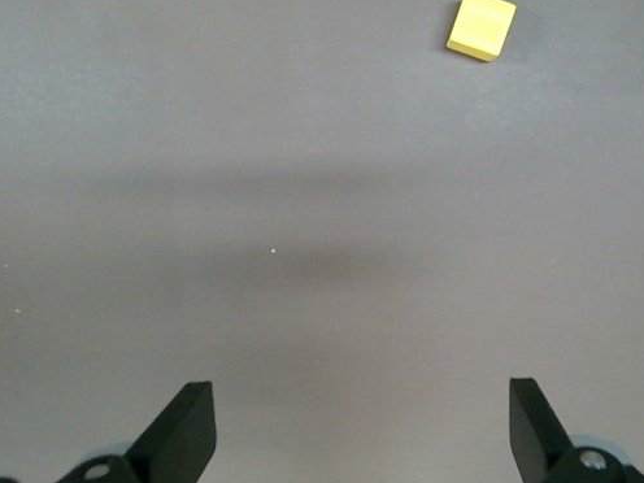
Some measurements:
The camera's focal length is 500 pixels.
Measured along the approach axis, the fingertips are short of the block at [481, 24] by 34 cm.
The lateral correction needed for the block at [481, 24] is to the right.
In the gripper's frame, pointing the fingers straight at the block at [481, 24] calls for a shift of 10 cm right and 19 cm up.
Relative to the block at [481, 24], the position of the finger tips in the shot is lower.
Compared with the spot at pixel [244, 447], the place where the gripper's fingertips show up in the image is higher.
